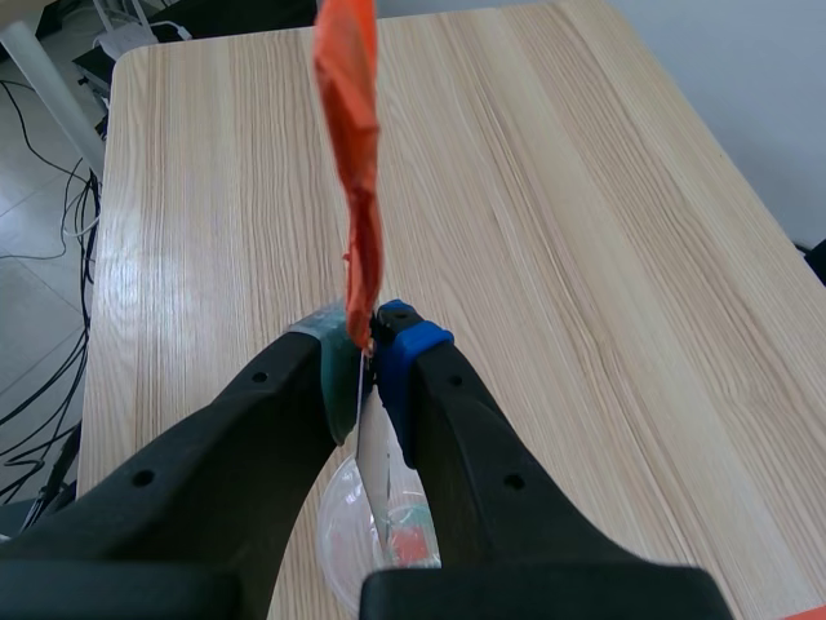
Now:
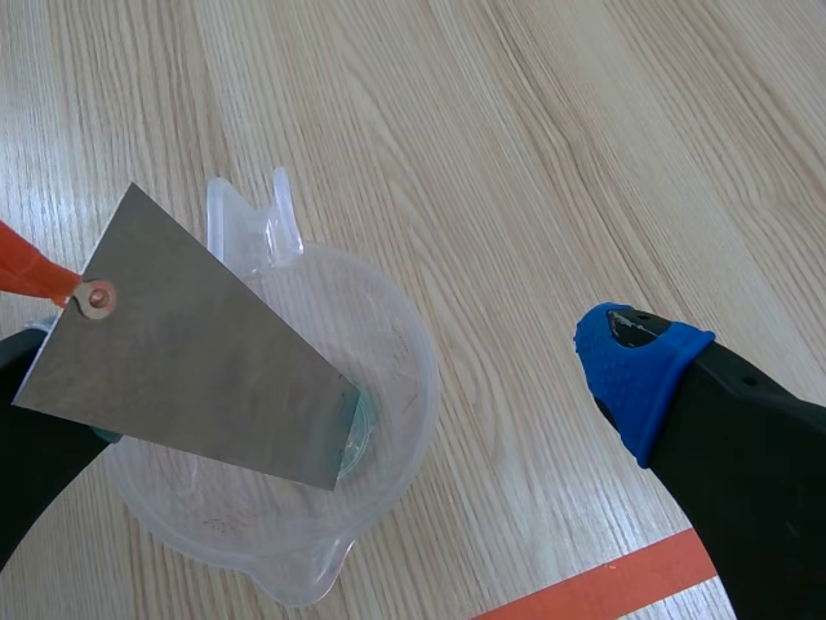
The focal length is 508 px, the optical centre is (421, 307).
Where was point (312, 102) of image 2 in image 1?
[415, 298]
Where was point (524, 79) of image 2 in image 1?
[566, 290]
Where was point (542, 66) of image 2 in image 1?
[580, 281]
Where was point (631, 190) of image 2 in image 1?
[641, 382]
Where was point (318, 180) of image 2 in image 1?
hidden
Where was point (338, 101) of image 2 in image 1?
[433, 299]
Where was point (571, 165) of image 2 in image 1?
[597, 360]
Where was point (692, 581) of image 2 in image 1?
out of view
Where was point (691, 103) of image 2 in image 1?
[688, 316]
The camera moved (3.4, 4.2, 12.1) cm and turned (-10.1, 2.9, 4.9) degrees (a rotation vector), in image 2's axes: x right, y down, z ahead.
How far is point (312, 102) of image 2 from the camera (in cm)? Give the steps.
In image 1: (415, 298)
Lens distortion: small
Without the rotation = (415, 298) rotated by (10.1, -2.9, -4.9) degrees = (384, 209)
Shift in y = 209 - 102 = 107 px
Pixels from centre = 209 - 307 = -98 px
Depth = (focal length * move down - pixels from centre * move ahead) / shift = (508 * 4.2 - (-98) * 12.1) / 107 = (2133.6 - (-1185.8)) / 107 = 3319.4 / 107 = 31.0 cm
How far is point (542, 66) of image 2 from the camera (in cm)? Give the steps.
In image 1: (580, 281)
Lens distortion: small
Without the rotation = (580, 281) rotated by (10.1, -2.9, -4.9) degrees = (549, 178)
Shift in y = 178 - 66 = 112 px
Pixels from centre = 178 - 307 = -129 px
Depth = (focal length * move down - pixels from centre * move ahead) / shift = (508 * 4.2 - (-129) * 12.1) / 112 = (2133.6 - (-1560.9)) / 112 = 3694.5 / 112 = 33.0 cm
